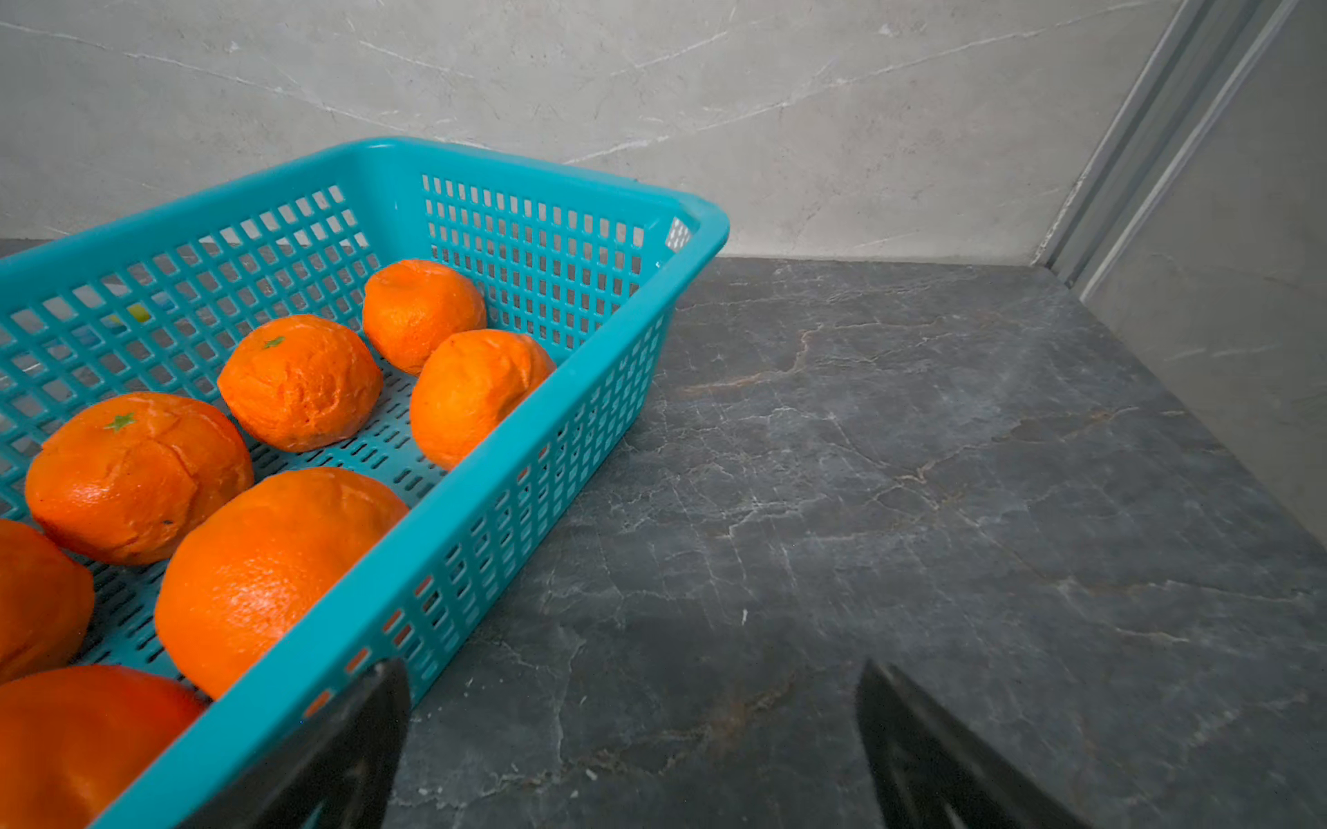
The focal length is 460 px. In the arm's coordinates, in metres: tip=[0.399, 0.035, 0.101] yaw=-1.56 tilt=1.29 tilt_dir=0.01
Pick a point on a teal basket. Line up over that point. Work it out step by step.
Teal basket: at (135, 300)
Where the gripper would land: (647, 787)
Error right in the image ≈ -0.235 m
Error up in the image ≈ 0.153 m
Image right, in the arm's axes = (cos(yaw), sin(yaw)) = (cos(-1.56), sin(-1.56)) = (0.011, -1.000)
Image up, in the arm's axes = (-sin(yaw), cos(yaw)) = (1.000, 0.011)
Move = error right × image right + error up × image up = -0.235 × (0.011, -1.000) + 0.153 × (1.000, 0.011) = (0.150, 0.237) m
Target = tip + move = (0.399, 0.035) + (0.150, 0.237) = (0.549, 0.272) m
Length of the move = √(0.150² + 0.237²) = 0.280 m
Already lined up (within 0.02 m)? 0.280 ≥ 0.02, so no
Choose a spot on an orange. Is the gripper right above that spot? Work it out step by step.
Orange: at (278, 545)
Where the gripper would land: (647, 787)
Error right in the image ≈ -0.117 m
Error up in the image ≈ 0.045 m
Image right, in the arm's axes = (cos(yaw), sin(yaw)) = (cos(-1.56), sin(-1.56)) = (0.011, -1.000)
Image up, in the arm's axes = (-sin(yaw), cos(yaw)) = (1.000, 0.011)
Move = error right × image right + error up × image up = -0.117 × (0.011, -1.000) + 0.045 × (1.000, 0.011) = (0.044, 0.117) m
Target = tip + move = (0.399, 0.035) + (0.044, 0.117) = (0.443, 0.152) m
Length of the move = √(0.044² + 0.117²) = 0.125 m
Lined up (within 0.02 m)? 0.125 ≥ 0.02, so no
